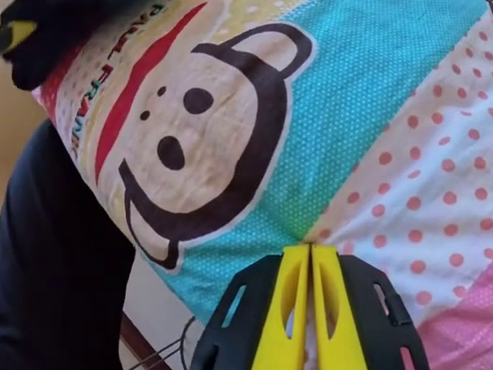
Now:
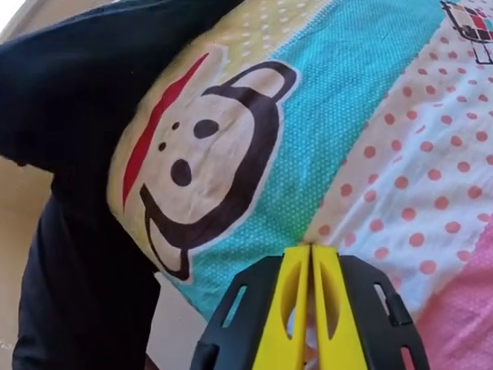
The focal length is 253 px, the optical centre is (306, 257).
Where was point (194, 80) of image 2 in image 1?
[186, 35]
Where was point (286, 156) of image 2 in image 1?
[292, 153]
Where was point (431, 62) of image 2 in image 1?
[466, 60]
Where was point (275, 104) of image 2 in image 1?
[284, 81]
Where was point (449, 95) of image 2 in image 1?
[479, 103]
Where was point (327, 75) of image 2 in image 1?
[349, 54]
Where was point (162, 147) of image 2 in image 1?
[145, 115]
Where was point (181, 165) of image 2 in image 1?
[170, 143]
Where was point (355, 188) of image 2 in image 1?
[363, 196]
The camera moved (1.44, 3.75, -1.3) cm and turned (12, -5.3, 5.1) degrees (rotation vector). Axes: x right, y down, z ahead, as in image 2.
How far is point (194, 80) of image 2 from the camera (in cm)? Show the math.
In image 1: (186, 35)
Lens distortion: too large to triangulate
Estimated depth ≈ 19.5 cm
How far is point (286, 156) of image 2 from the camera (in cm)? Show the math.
In image 1: (292, 153)
Lens distortion: too large to triangulate
Estimated depth ≈ 16.6 cm
